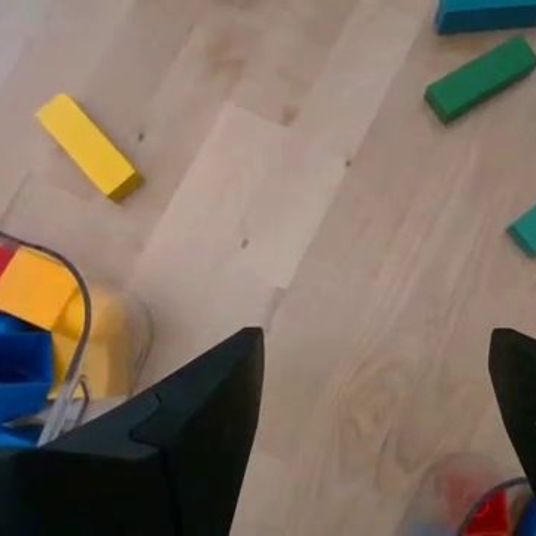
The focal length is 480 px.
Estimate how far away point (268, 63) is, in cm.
32.8
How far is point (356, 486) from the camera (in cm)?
28.5
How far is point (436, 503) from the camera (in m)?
0.284
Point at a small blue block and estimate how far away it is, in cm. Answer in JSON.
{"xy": [15, 364], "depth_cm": 25.9}
